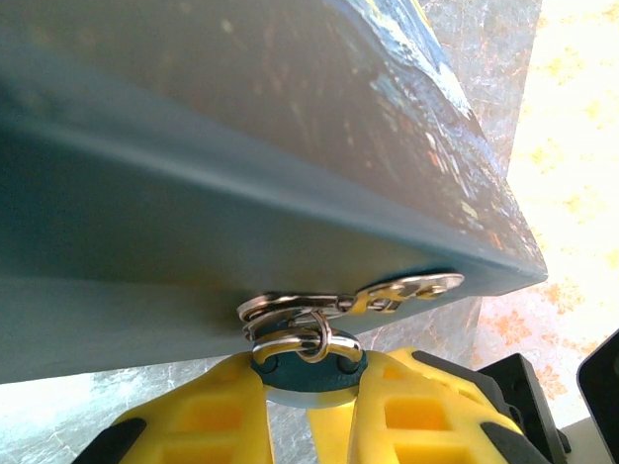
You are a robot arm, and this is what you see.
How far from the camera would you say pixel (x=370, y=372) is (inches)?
It's 3.2 inches away.
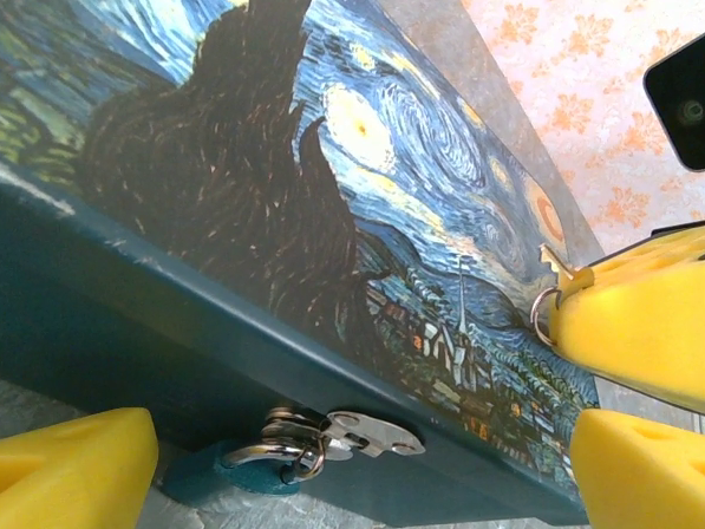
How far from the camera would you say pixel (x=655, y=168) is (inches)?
It's 22.6 inches away.
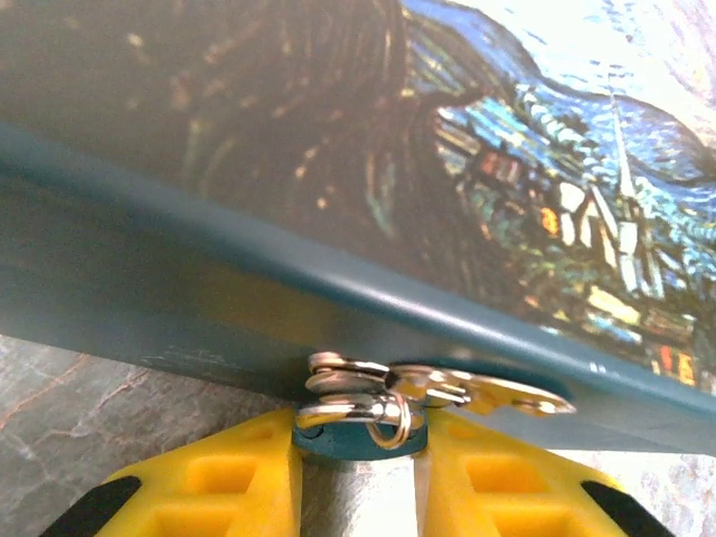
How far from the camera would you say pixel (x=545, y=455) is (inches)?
It's 2.8 inches away.
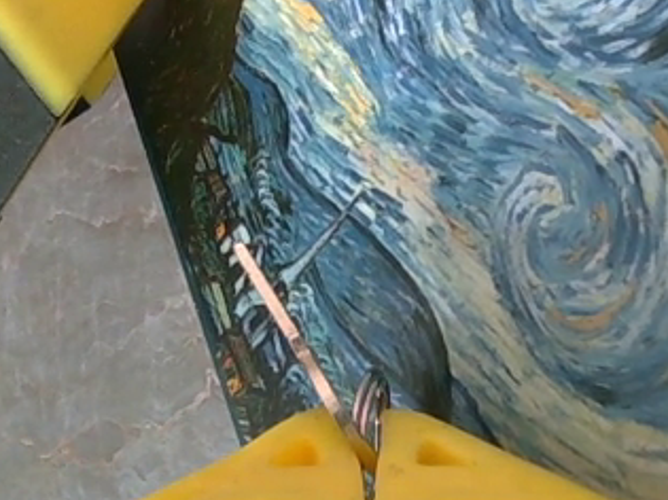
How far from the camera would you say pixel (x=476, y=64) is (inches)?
It's 3.7 inches away.
